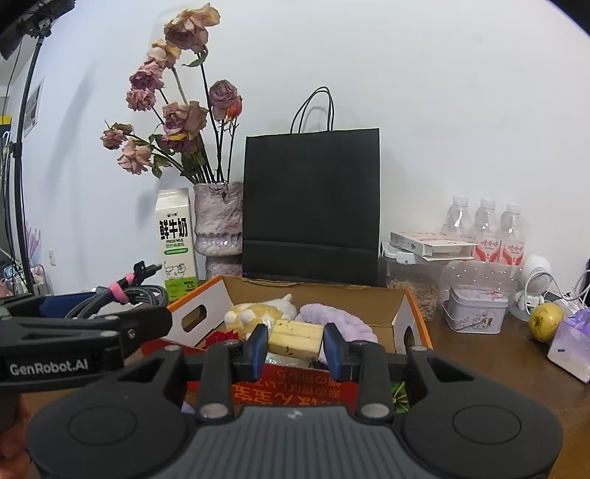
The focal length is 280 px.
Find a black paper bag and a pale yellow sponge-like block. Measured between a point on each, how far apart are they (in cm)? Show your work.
Black paper bag: at (312, 206), depth ~ 46.5 cm
Pale yellow sponge-like block: at (293, 330), depth ~ 14.4 cm
Difference in the image plane ~ 13.9 cm
Depth difference = 46.5 - 14.4 = 32.1 cm
Straight-line distance = sqrt(difference in the image plane**2 + depth difference**2) = sqrt(13.9**2 + 32.1**2) = 35.0 cm
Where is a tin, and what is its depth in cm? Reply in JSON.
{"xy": [476, 310], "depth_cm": 38.5}
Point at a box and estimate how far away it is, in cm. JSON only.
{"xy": [400, 322], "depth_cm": 39.4}
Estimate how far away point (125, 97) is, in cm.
66.4
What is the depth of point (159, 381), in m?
0.066
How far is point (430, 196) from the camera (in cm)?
49.4
